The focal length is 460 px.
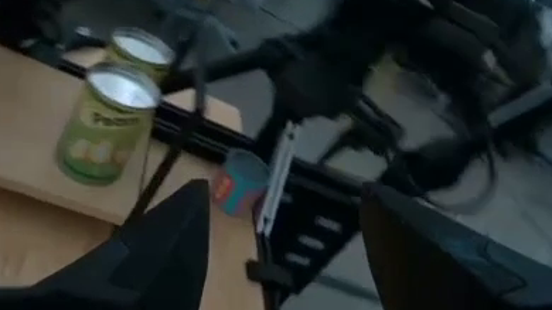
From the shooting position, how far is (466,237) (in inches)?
3.12

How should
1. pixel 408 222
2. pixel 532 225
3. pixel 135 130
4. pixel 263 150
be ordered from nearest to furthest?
pixel 408 222 → pixel 135 130 → pixel 263 150 → pixel 532 225

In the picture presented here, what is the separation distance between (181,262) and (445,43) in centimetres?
40.5

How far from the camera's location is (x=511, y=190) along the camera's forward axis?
4.14m

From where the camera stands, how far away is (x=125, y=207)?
1.420ft

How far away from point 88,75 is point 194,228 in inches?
13.62

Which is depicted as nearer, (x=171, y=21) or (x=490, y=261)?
(x=490, y=261)

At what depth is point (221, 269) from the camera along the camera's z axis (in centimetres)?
50.9

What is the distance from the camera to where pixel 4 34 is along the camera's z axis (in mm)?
508

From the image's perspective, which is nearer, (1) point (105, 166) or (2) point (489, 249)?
(2) point (489, 249)

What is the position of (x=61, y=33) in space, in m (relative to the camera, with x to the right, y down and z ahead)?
(-0.281, -0.159, 0.576)

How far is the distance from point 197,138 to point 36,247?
0.953 ft

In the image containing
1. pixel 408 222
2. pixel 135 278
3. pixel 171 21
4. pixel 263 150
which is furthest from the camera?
pixel 171 21

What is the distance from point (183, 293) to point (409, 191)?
0.68m

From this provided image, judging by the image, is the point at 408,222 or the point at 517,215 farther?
the point at 517,215

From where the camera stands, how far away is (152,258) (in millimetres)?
68

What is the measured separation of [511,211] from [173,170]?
3.86m

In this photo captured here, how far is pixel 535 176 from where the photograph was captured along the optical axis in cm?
450.4

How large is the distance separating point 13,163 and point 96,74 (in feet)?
0.36

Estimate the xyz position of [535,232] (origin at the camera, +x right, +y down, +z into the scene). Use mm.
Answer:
(2044, 609, 3753)

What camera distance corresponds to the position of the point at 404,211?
90 mm

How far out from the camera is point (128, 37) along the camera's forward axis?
476 millimetres

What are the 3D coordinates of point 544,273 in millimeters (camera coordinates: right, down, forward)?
(38, 17, 67)
